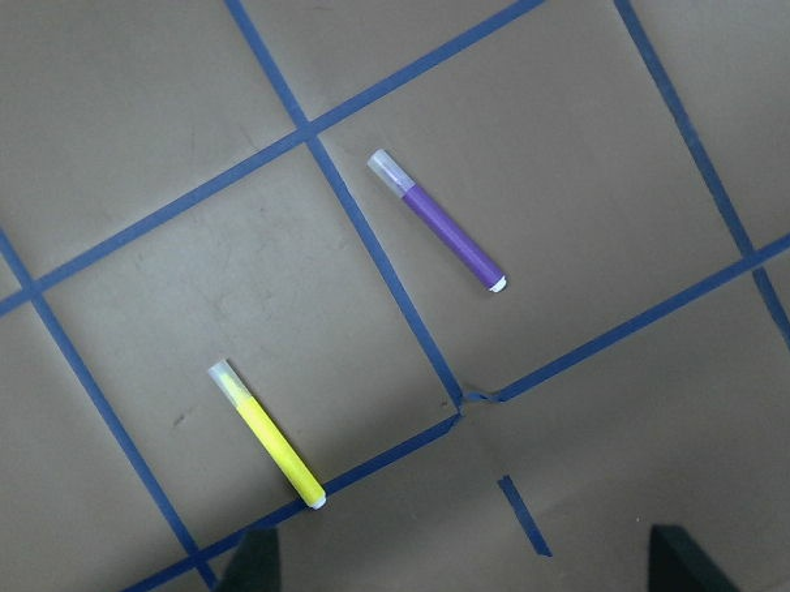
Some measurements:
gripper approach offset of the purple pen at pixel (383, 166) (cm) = 28.5
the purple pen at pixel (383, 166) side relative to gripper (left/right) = left
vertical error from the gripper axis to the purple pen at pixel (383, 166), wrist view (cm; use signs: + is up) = 13.5
